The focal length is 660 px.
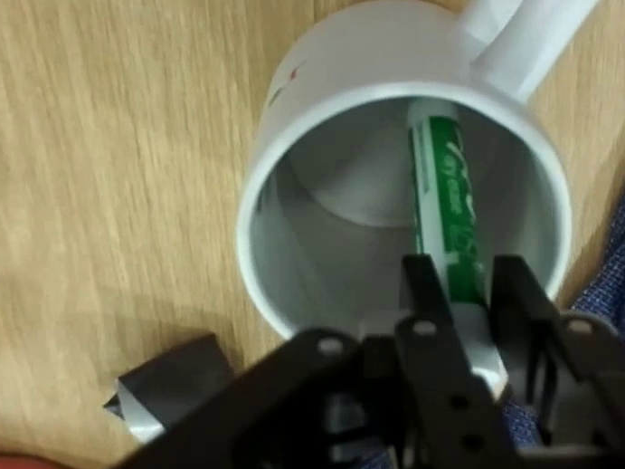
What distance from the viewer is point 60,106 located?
0.852 feet

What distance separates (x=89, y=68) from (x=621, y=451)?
0.739ft

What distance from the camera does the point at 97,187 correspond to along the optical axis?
0.27 metres

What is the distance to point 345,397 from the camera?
0.12 meters

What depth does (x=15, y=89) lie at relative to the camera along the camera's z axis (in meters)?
0.26

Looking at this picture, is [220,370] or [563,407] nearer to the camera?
[563,407]

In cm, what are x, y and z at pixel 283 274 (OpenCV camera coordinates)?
(-0.8, 1.1, 18.6)

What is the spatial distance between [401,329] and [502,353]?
36mm

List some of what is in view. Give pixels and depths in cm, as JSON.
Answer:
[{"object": "green marker", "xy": [451, 197], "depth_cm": 18.2}]

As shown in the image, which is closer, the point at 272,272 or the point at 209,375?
the point at 272,272

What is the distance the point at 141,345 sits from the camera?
30.8cm

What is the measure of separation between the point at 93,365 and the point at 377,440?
0.732 feet

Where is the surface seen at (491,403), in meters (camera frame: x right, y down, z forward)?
(0.026, 0.025, 0.097)

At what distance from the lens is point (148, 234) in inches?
11.09

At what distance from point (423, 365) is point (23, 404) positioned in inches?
10.88

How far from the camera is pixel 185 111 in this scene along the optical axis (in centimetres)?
25.6

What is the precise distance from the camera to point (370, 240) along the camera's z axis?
259mm
